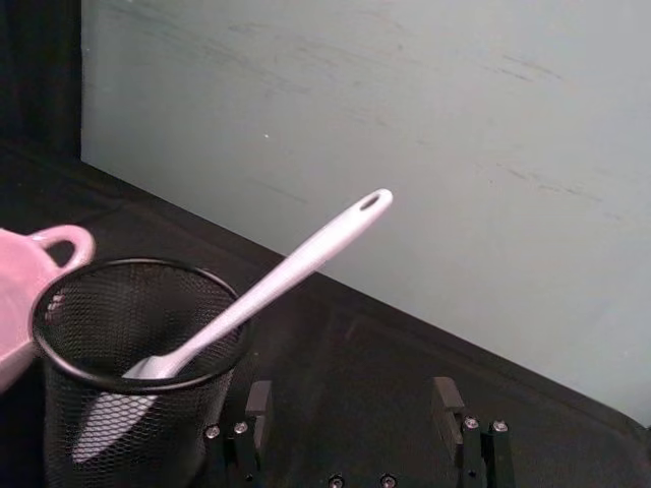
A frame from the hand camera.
The depth of the spot at (472, 307) exceeds that of the spot at (185, 242) by 32.0 centimeters.
For the spot at (83, 96) versus the spot at (361, 26), the deeper object is the spot at (83, 96).
From where the picture was taken, the spot at (473, 308) is about 73.3 centimeters away.
Comparing how far the spot at (108, 263) and the spot at (275, 349) are from the camera, the nearer is the spot at (108, 263).
From the spot at (108, 263) to the spot at (472, 307) it is 66.5 centimeters.
